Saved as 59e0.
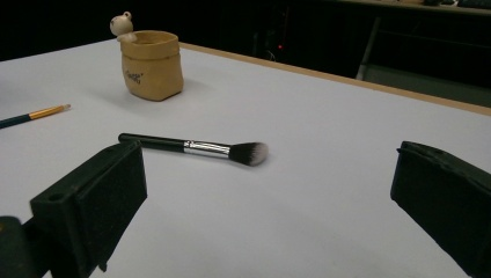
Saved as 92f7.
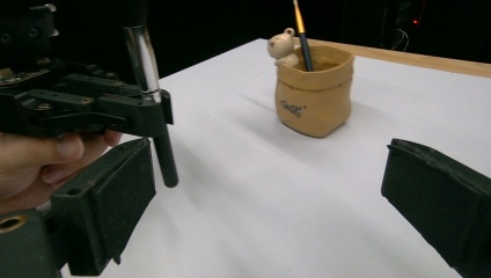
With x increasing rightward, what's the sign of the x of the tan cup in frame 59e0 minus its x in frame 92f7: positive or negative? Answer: Negative.
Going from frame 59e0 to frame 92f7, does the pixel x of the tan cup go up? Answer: Yes.
